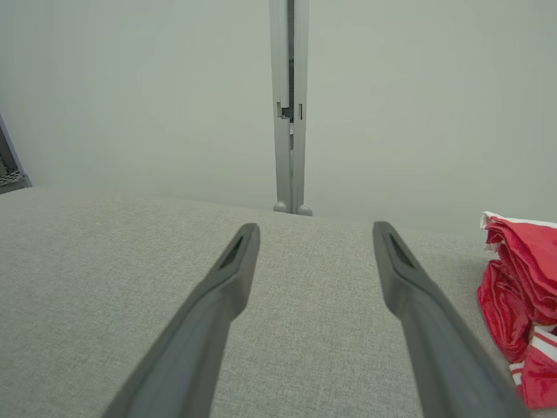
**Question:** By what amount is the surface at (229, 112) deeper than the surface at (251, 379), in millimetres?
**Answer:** roughly 511mm

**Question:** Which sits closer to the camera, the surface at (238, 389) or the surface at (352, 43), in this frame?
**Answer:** the surface at (238, 389)

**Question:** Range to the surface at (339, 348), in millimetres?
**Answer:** roughly 243mm

